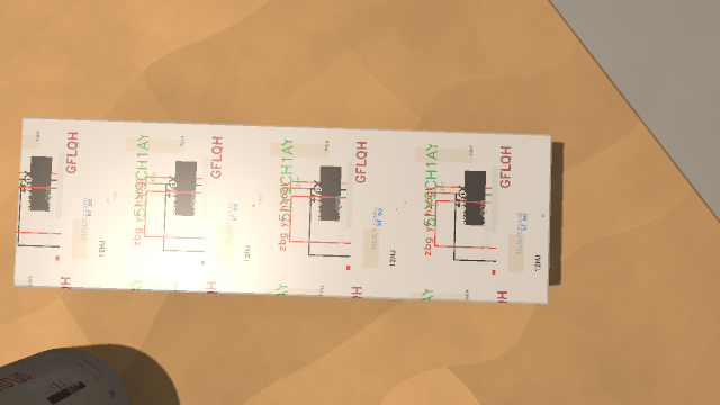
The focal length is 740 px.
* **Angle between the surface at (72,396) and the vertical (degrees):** 0
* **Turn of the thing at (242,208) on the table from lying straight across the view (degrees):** 2
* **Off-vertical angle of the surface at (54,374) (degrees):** 0
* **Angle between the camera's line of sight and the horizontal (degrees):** 87
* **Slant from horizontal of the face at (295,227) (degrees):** 0
